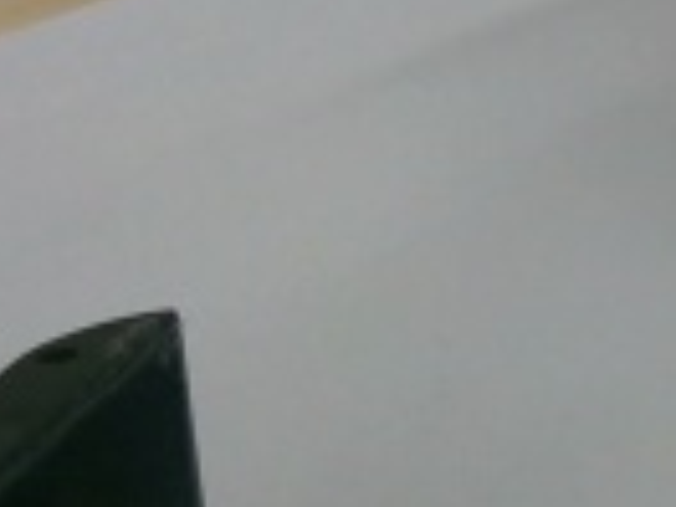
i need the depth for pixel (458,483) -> 232 mm.
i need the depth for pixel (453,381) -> 254 mm.
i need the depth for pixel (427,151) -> 324 mm.
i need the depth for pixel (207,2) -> 403 mm.
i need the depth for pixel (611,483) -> 226 mm.
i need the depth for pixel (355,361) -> 263 mm.
